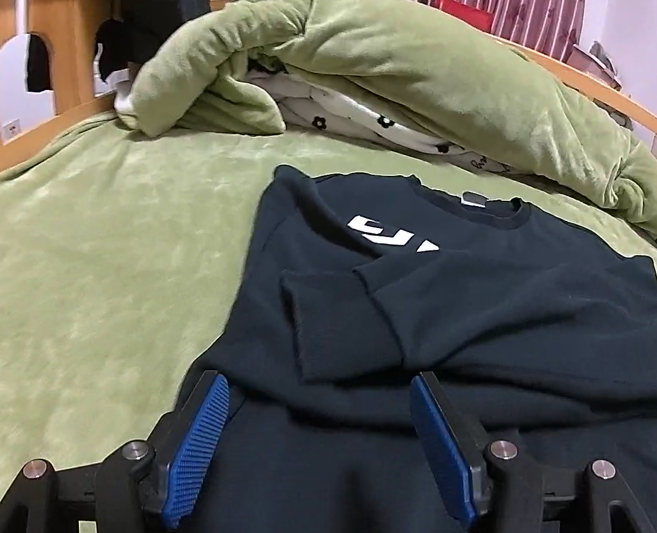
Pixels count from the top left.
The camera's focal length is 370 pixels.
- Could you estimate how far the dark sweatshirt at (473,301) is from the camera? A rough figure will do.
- 0.23 meters
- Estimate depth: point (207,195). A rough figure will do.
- 0.38 meters
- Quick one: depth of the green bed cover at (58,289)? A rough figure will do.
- 0.24 meters
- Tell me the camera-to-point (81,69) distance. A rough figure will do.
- 0.48 meters
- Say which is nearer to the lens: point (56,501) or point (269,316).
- point (56,501)
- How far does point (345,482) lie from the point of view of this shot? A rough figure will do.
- 0.16 meters
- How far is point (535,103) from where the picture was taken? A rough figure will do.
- 0.47 meters
